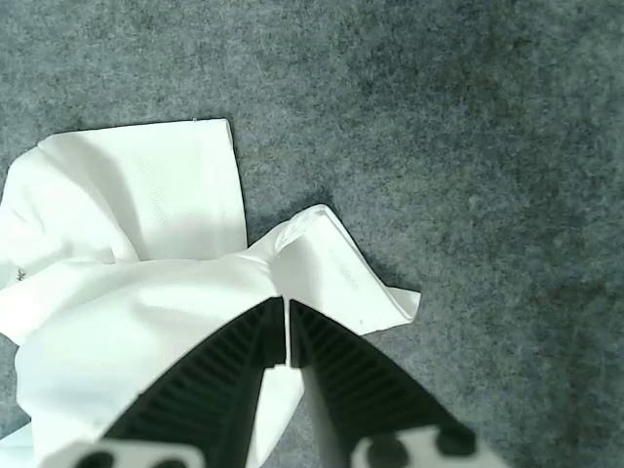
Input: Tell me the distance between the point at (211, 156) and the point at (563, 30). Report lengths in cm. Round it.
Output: 18
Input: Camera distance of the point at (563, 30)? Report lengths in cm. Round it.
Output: 20
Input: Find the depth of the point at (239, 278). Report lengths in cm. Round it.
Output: 20
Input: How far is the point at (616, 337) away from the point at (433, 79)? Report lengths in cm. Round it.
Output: 16
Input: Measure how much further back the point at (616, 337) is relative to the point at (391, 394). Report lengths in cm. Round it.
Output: 14
